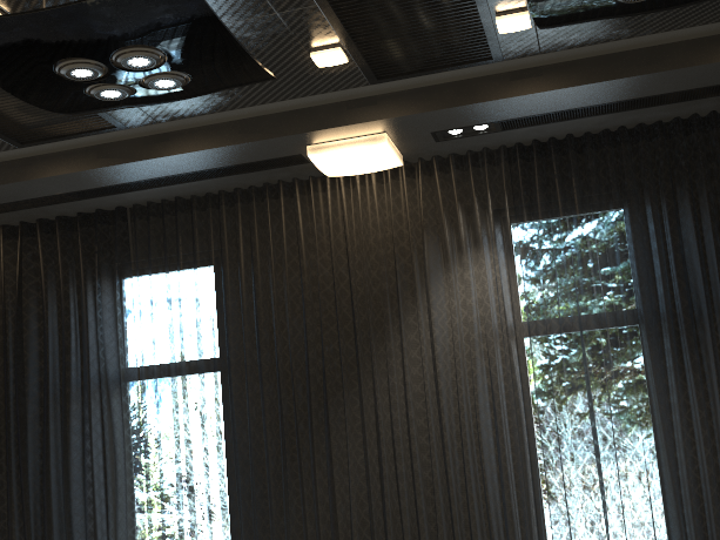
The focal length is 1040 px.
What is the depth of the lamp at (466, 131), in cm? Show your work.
Edges: (433, 137), (501, 126)
Real span ≈ 42.4 cm
Span in the image = √((501 - 433)² + (137 - 126)²) = 69 px
Depth = focal length × real span / span in the image = 1040 × 42.4 / 69 = 639.1 cm
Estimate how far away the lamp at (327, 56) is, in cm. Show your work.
Edges: (311, 59), (346, 53)
Real span ≈ 18.3 cm
Span in the image = √((346 - 311)² + (59 - 53)²) = 36 px
Depth = focal length × real span / span in the image = 1040 × 18.3 / 36 = 528.7 cm
